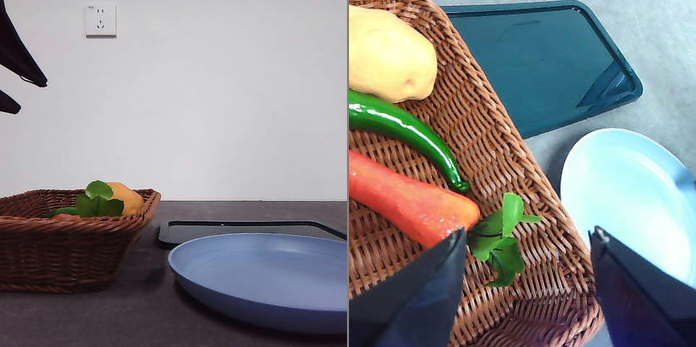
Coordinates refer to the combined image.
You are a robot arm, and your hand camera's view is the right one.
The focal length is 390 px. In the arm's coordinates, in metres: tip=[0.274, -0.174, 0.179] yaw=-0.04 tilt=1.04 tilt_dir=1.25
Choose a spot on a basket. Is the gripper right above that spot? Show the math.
Basket: pixel (531, 178)
Going straight down, the gripper lands at: (422, 333)
Error right in the picture ≈ 0.050 m
Error up in the picture ≈ 0.097 m
Picture right, in the arm's axes = (cos(yaw), sin(yaw)) = (cos(-0.04), sin(-0.04)) = (0.999, -0.040)
Picture up, in the arm's axes = (-sin(yaw), cos(yaw)) = (0.040, 0.999)
Move = error right × picture right + error up × picture up = 0.050 × (0.999, -0.040) + 0.097 × (0.040, 0.999) = (0.054, 0.095) m
New position = tip + move = (0.274, -0.174) + (0.054, 0.095) = (0.328, -0.079) m
Distance to move = √(0.054² + 0.095²) = 0.109 m
Lined up (within 0.02 m)? 0.109 ≥ 0.02, so no
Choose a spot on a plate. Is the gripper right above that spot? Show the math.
Plate: pixel (639, 204)
Going straight down, the gripper lands at: (422, 333)
Error right in the picture ≈ 0.201 m
Error up in the picture ≈ 0.142 m
Picture right, in the arm's axes = (cos(yaw), sin(yaw)) = (cos(-0.04), sin(-0.04)) = (0.999, -0.040)
Picture up, in the arm's axes = (-sin(yaw), cos(yaw)) = (0.040, 0.999)
Move = error right × picture right + error up × picture up = 0.201 × (0.999, -0.040) + 0.142 × (0.040, 0.999) = (0.206, 0.134) m
New position = tip + move = (0.274, -0.174) + (0.206, 0.134) = (0.480, -0.040) m
Distance to move = √(0.206² + 0.134²) = 0.246 m
Lined up (within 0.02 m)? 0.246 ≥ 0.02, so no
